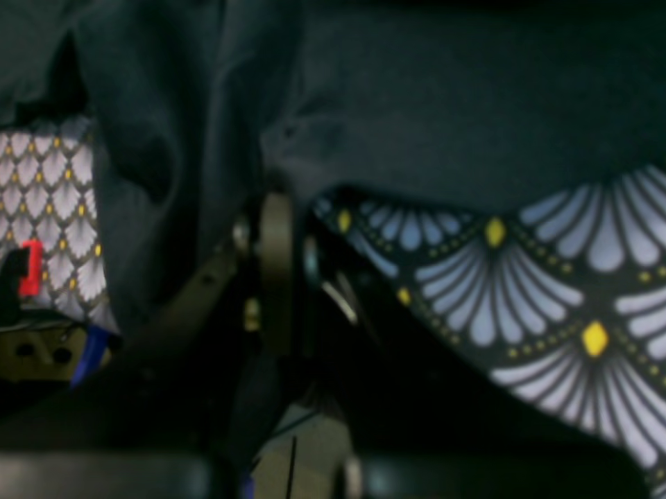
In camera coordinates, the surface at column 54, row 292 has a depth of 8 inches.
The camera is separated from the surface at column 258, row 96 by 5 inches.
Of the surface at column 268, row 51 and the surface at column 87, row 281, the camera is farther from the surface at column 87, row 281.
The distance from the surface at column 68, row 123 to the surface at column 258, row 96 is 7 inches.
Judging by eye, the surface at column 26, row 152 is 10 inches from the camera.
The z-distance from the camera to the surface at column 68, row 123 is 9 inches.
The vector from the surface at column 26, row 152 to the surface at column 268, row 51 has a length of 9 inches.
